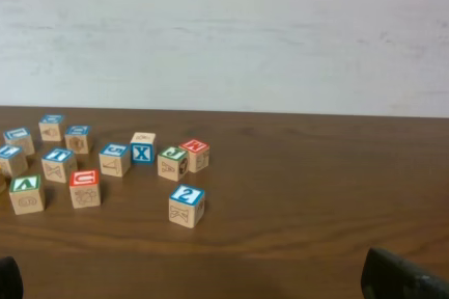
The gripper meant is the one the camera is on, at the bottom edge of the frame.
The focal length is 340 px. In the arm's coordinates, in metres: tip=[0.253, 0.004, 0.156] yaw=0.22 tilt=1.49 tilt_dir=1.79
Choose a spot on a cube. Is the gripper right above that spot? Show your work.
Cube: pixel (189, 197)
Where the gripper would land: below the image
Gap right in the image ~ 0.005 m
Gap up in the image ~ 0.218 m
Image right, in the arm's axes = (cos(yaw), sin(yaw)) = (cos(0.22), sin(0.22)) = (0.976, 0.218)
Image up, in the arm's axes = (-sin(yaw), cos(yaw)) = (-0.218, 0.976)
Move = gap right * image right + gap up * image up = 0.005 * (0.976, 0.218) + 0.218 * (-0.218, 0.976) = (-0.043, 0.214) m
Target = tip + move = (0.253, 0.004) + (-0.043, 0.214) = (0.210, 0.218) m
Distance to move = sqrt((-0.043)**2 + 0.214**2) = 0.218 m
Lined up (within 0.02 m)? 0.218 >= 0.02, so no
